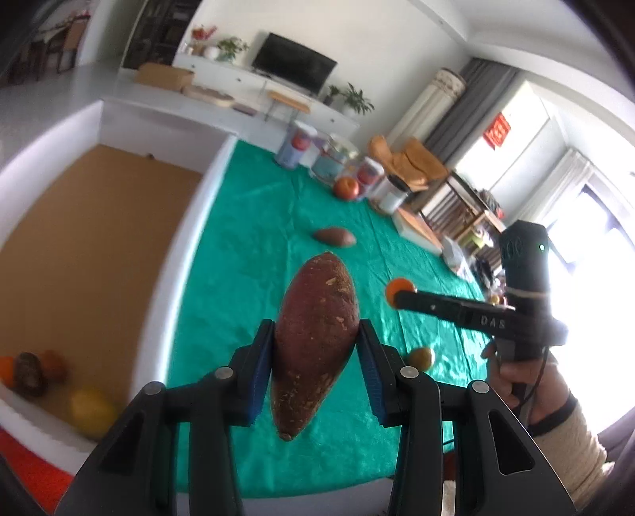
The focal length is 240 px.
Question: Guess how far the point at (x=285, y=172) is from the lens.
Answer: Roughly 573mm.

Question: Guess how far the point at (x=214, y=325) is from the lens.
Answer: Roughly 260mm.

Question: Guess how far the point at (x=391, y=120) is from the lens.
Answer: Roughly 2605mm.

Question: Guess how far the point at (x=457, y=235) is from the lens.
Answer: Roughly 2009mm.

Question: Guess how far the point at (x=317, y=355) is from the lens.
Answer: Roughly 95mm.

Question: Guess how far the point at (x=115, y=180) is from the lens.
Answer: Roughly 286mm.

